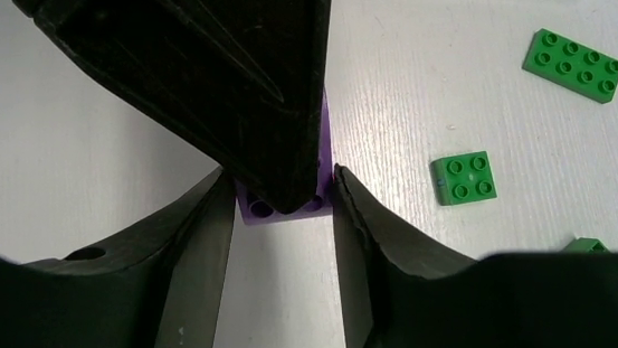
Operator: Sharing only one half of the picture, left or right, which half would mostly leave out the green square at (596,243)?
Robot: Left.
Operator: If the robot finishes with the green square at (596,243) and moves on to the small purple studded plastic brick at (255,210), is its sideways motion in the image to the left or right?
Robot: Left.
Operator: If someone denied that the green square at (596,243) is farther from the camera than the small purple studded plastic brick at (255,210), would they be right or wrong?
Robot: Wrong.
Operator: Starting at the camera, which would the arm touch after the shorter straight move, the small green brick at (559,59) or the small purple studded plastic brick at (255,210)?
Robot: The small purple studded plastic brick.
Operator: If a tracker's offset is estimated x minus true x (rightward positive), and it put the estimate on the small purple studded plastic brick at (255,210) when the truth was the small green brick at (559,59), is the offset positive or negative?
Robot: Negative.
